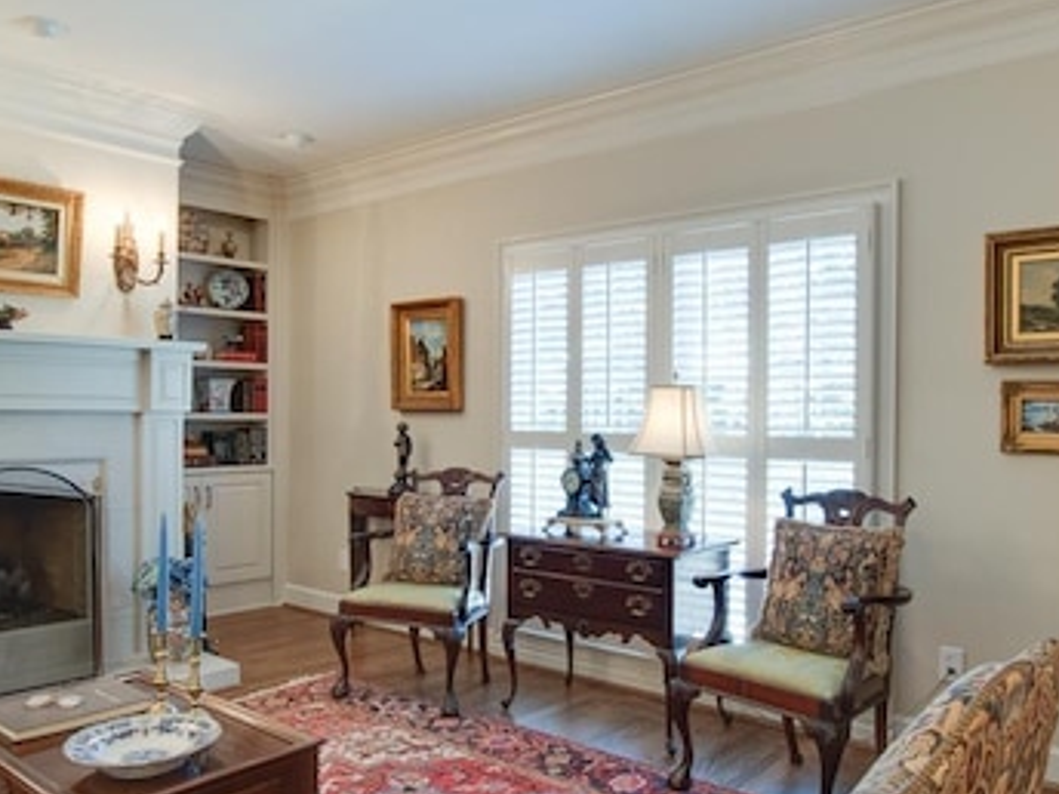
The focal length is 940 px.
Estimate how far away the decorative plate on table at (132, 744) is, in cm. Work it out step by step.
Edges: (64, 758), (221, 730)
True size ≈ 33.1 cm
Apparent size = sqrt((221 - 64)^2 + (758 - 730)^2) = 159 px
Distance = focal length * true size / apparent size = 940 * 33.1 / 159 = 195.7 cm
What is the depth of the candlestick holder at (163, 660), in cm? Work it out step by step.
Edges: (163, 629), (157, 691)
True size ≈ 14.7 cm
Apparent size = sqrt((163 - 157)^2 + (691 - 629)^2) = 62 px
Distance = focal length * true size / apparent size = 940 * 14.7 / 62 = 222.9 cm
